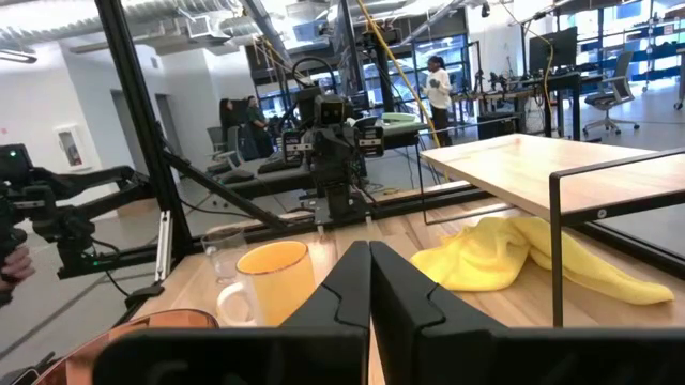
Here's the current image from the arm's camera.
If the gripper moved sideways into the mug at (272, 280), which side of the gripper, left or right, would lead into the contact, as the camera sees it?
left
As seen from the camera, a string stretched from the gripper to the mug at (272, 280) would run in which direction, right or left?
left
